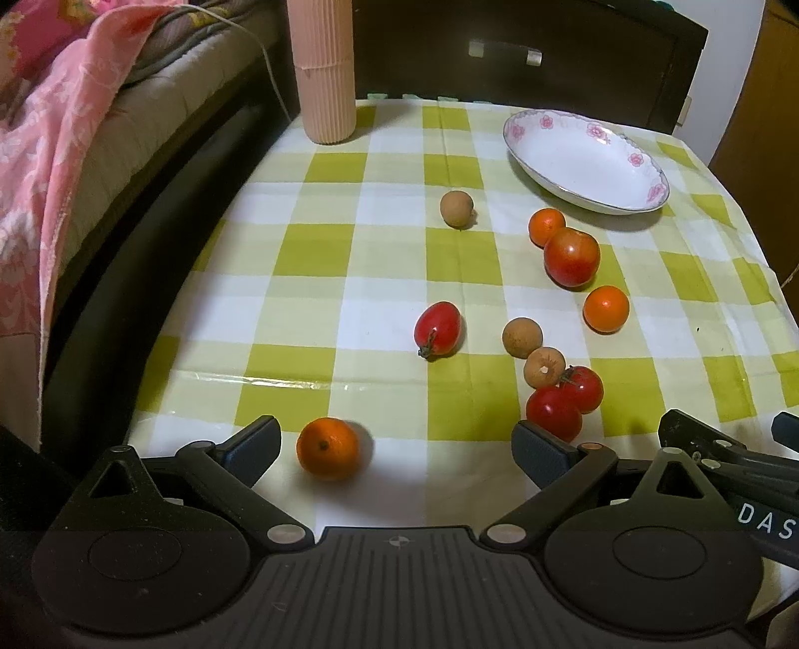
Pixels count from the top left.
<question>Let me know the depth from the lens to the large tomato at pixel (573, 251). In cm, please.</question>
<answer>23.4 centimetres.</answer>
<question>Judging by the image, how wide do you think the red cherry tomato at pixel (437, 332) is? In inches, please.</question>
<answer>1.1 inches.</answer>
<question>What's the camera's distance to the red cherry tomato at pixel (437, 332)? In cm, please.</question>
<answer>21.3 centimetres.</answer>
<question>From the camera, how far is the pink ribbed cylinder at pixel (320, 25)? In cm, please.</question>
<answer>23.4 centimetres.</answer>
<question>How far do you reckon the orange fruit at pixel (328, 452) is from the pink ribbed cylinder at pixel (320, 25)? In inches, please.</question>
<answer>13.1 inches.</answer>
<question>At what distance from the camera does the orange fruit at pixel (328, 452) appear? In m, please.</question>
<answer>0.171 metres.</answer>
